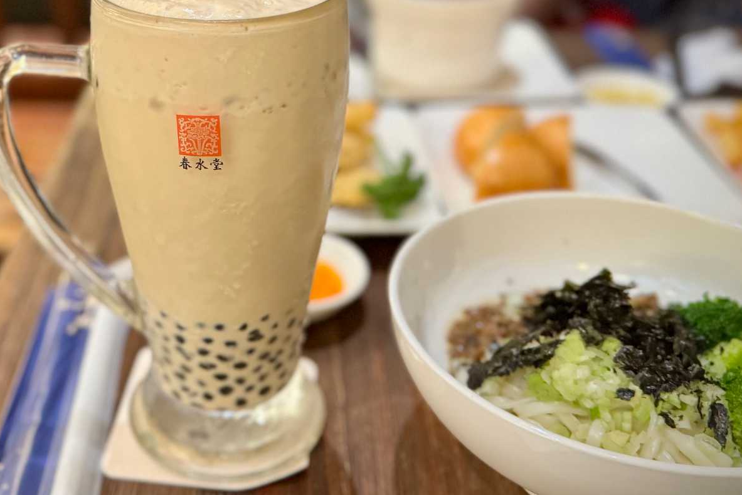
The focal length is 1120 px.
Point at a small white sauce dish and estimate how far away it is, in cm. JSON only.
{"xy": [625, 87], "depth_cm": 75.2}
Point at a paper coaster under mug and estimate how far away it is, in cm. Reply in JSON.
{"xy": [150, 470], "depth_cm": 41.8}
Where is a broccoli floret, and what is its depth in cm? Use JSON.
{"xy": [724, 319], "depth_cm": 41.1}
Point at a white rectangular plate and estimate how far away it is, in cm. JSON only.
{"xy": [613, 141], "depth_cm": 63.9}
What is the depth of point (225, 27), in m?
0.351
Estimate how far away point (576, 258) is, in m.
0.476
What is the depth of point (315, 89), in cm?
36.9
